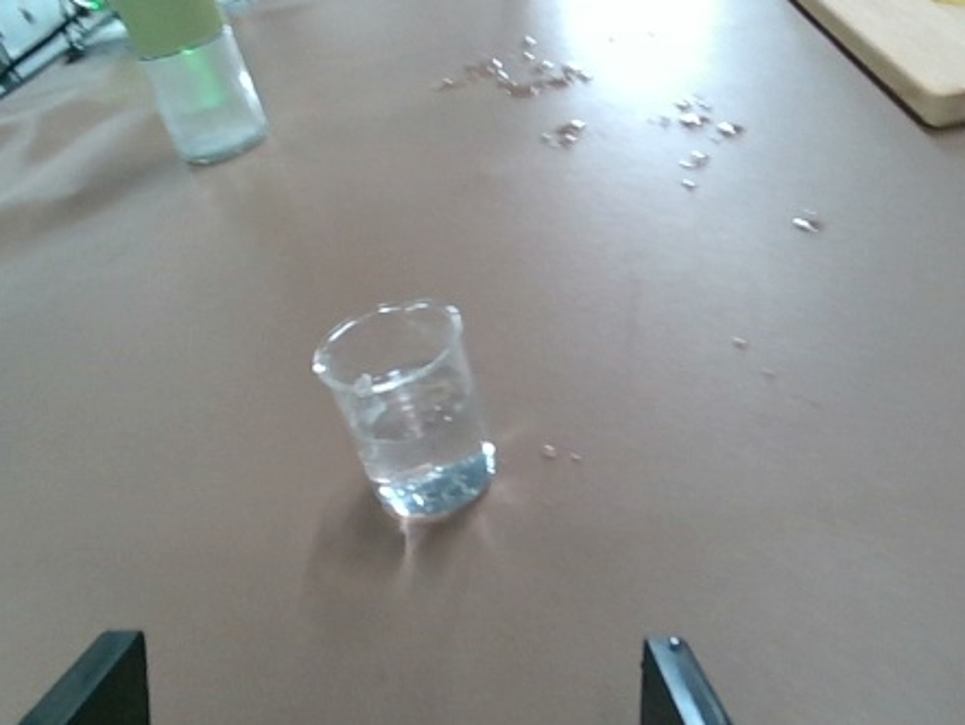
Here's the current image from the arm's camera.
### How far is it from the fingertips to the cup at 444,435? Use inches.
4.4

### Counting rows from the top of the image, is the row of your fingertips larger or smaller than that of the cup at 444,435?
larger

